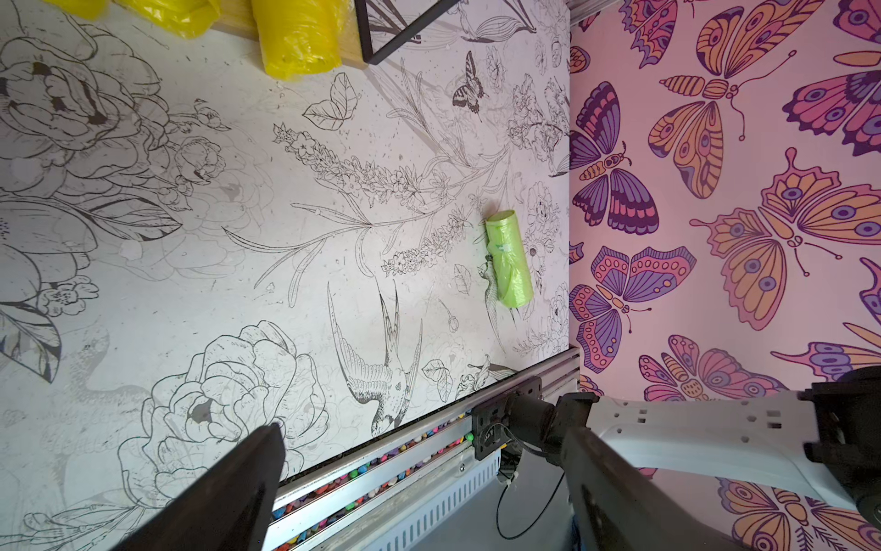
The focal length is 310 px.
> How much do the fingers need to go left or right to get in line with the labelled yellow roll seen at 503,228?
Right 10.9 centimetres.
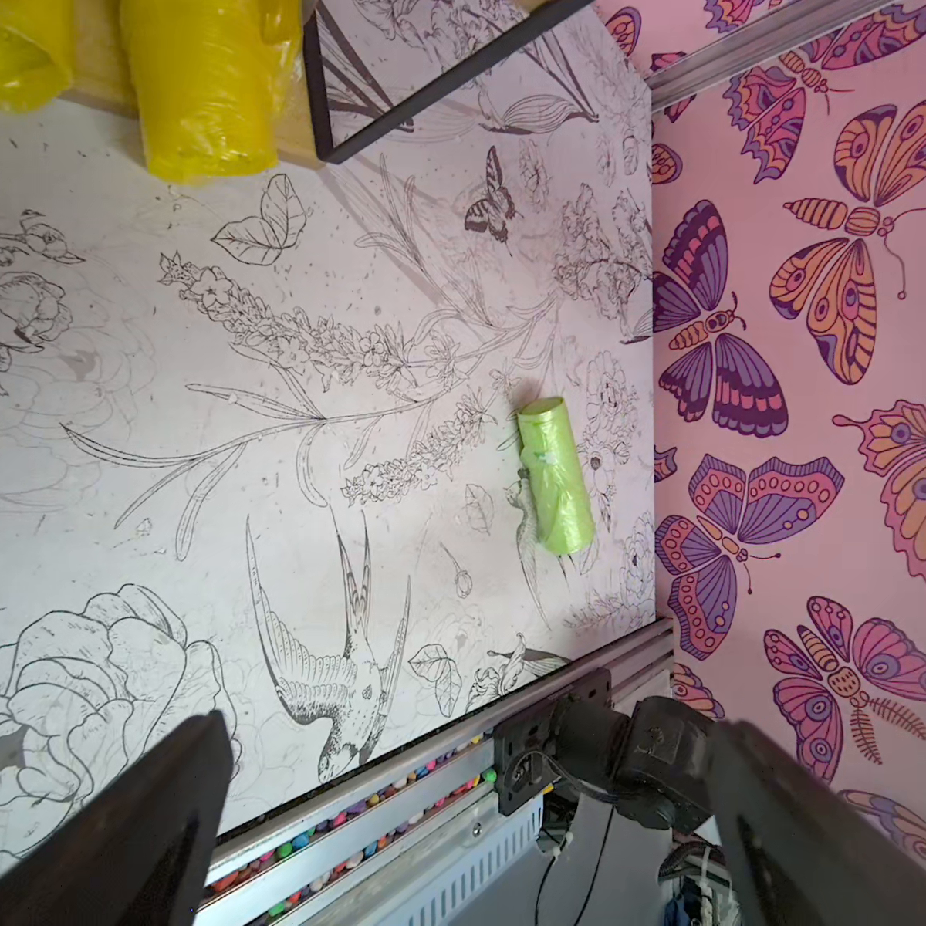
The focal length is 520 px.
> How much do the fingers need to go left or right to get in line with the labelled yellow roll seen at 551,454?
Right 6.9 centimetres.
